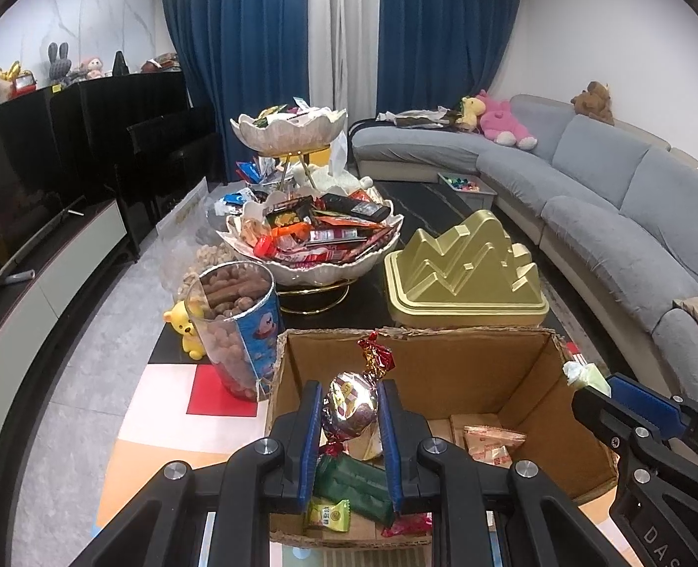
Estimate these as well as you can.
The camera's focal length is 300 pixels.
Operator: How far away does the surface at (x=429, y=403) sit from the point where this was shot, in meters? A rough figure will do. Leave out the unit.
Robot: 0.28
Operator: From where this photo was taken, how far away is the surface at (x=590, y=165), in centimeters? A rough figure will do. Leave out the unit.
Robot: 127
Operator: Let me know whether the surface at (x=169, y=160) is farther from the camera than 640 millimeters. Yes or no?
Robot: yes
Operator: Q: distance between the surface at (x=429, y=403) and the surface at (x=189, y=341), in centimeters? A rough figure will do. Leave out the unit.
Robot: 32
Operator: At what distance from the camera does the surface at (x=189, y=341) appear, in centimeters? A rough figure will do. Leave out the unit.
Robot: 38
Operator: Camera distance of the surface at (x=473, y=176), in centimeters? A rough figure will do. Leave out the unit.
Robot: 171
